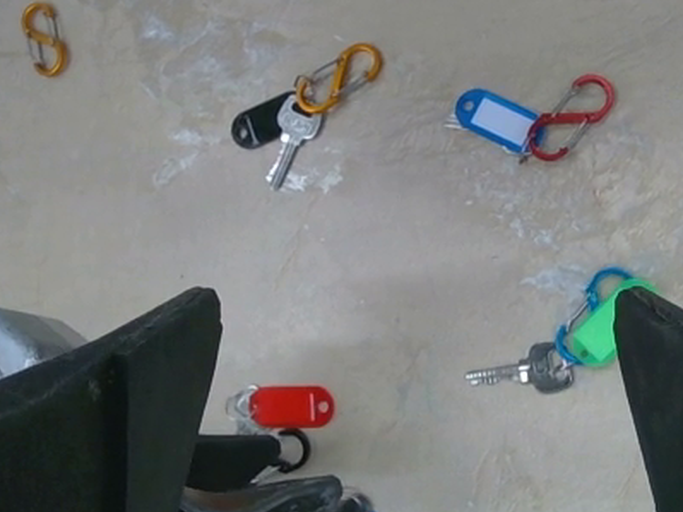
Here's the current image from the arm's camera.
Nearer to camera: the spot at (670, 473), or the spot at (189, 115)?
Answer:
spot at (670, 473)
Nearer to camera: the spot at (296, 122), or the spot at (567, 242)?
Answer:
spot at (567, 242)
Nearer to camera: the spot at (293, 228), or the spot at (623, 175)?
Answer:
spot at (623, 175)
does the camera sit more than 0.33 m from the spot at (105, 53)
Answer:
Yes
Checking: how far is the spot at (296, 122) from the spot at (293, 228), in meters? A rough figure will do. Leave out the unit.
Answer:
0.06
